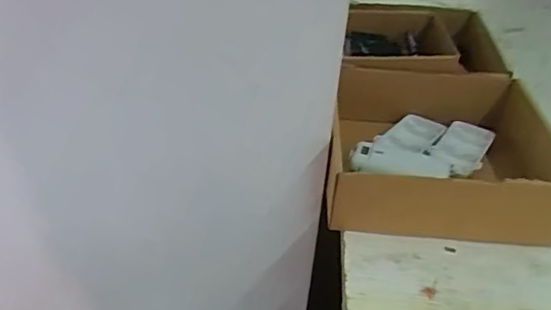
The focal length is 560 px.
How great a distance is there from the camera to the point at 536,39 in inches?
34.35

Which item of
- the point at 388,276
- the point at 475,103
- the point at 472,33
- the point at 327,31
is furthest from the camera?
the point at 472,33

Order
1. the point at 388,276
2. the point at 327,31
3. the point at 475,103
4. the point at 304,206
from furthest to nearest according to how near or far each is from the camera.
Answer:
the point at 475,103 > the point at 304,206 > the point at 388,276 > the point at 327,31

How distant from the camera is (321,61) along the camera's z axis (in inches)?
18.27

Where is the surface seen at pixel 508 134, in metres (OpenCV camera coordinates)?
(0.249, -0.021, 0.643)

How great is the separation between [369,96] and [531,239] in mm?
243

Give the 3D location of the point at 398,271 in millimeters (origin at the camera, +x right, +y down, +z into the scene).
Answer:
(104, 100, 491)

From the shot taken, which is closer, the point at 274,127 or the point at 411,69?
the point at 274,127

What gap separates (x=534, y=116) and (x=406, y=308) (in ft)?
0.880

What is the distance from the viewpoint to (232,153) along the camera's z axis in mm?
555

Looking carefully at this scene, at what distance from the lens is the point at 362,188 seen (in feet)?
1.659

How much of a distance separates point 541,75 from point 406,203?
1.244ft

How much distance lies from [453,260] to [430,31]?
0.396 m

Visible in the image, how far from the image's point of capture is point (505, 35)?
0.884 metres

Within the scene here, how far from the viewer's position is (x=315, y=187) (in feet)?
1.927

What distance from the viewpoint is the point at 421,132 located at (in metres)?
0.642

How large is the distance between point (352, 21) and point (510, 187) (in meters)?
0.354

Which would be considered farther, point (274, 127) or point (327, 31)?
point (274, 127)

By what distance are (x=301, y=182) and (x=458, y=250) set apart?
0.160 m

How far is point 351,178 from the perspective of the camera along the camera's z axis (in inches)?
19.67

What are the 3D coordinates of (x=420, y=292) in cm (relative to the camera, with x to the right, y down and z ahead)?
(11.8, 11.4, 47.5)

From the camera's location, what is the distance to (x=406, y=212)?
1.687 feet

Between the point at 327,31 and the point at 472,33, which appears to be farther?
the point at 472,33
